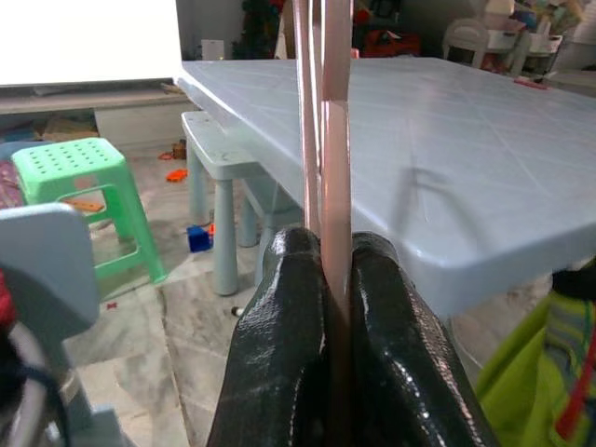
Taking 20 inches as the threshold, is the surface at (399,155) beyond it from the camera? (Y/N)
N.
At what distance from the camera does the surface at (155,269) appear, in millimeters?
1235 millimeters.
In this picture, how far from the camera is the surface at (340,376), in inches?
2.7 inches.
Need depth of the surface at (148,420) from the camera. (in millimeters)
886 millimeters.
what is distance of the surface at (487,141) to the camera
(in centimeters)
43.4 centimeters.
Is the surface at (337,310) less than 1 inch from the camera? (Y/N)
N.
